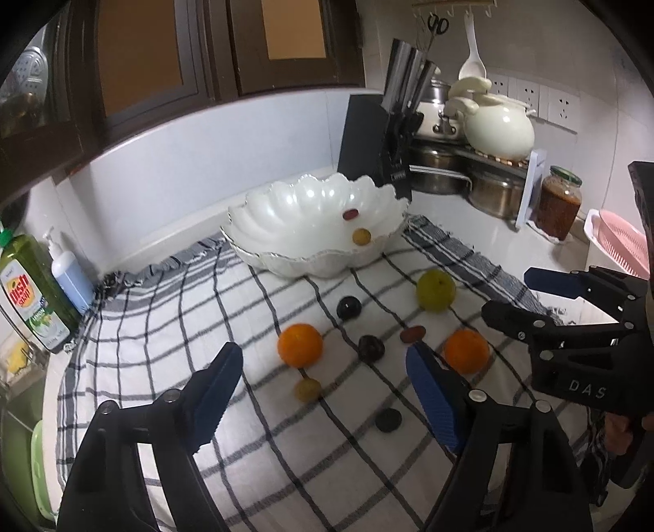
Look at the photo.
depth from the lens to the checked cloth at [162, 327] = 29.5 cm
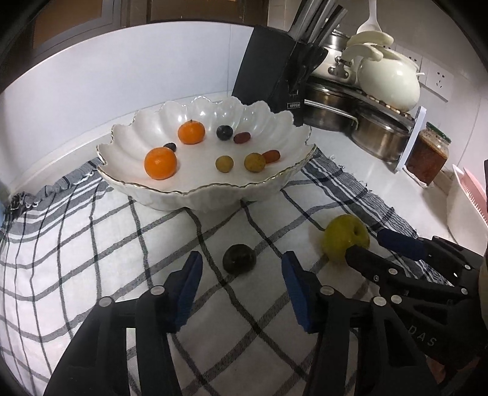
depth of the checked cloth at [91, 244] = 16.1 cm
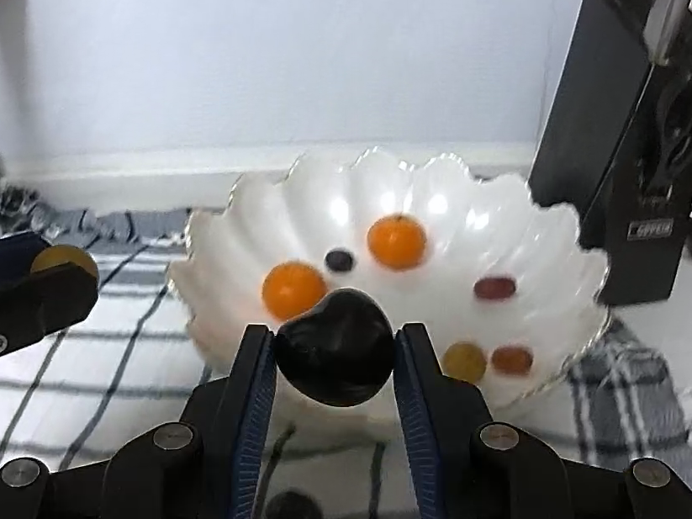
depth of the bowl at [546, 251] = 35.5 cm
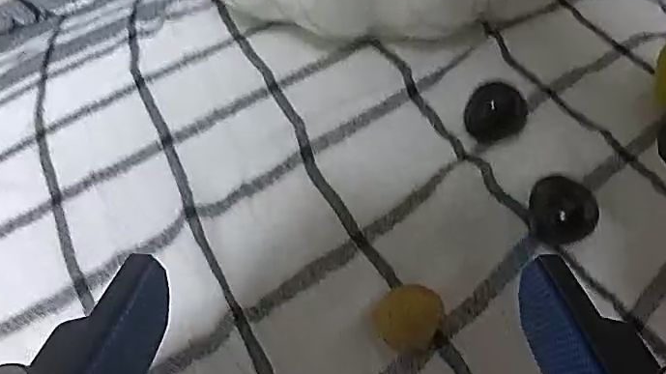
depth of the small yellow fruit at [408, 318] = 18.2 cm
